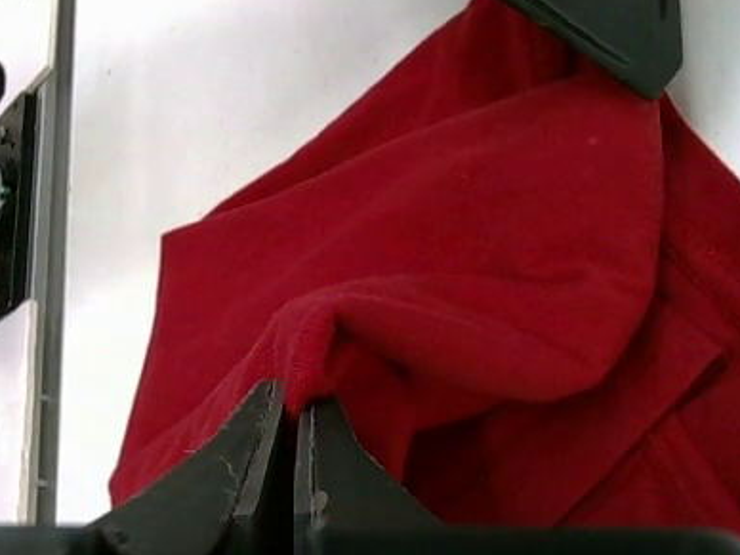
Input: Distance of the shirt at (534, 277) from camera < 30 centimetres? (yes/no)
Output: Yes
